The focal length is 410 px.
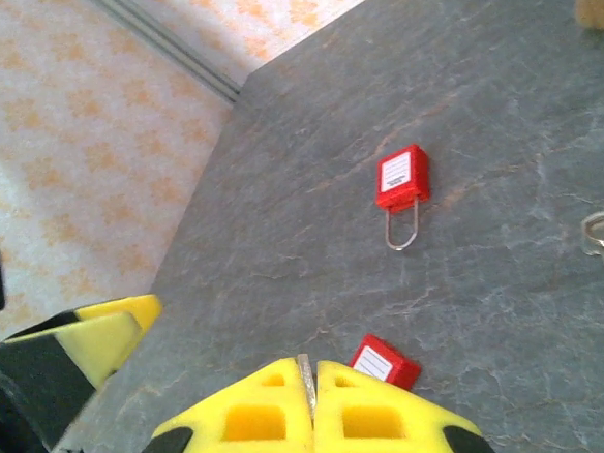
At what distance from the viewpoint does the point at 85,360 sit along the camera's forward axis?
0.677 ft

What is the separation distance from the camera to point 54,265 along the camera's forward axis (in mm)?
668

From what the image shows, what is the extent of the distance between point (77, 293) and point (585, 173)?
2.376ft

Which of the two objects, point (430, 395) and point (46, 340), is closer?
point (46, 340)

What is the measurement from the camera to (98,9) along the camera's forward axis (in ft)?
2.39

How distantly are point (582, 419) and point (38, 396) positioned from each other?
25.8 cm

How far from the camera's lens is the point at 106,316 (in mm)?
224

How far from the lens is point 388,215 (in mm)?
321

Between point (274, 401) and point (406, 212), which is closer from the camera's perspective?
point (274, 401)

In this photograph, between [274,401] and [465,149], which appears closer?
[274,401]

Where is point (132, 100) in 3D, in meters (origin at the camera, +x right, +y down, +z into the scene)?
(-0.313, -0.233, 0.758)

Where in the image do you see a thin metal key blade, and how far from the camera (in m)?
(306, 376), 0.082 m

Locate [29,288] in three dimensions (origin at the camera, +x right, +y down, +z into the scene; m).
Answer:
(-0.430, 0.097, 0.646)

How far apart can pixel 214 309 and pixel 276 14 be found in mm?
476

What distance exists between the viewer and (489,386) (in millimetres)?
216

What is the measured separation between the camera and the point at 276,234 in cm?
45.8

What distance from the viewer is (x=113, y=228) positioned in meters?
0.73

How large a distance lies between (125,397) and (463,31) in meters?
0.61
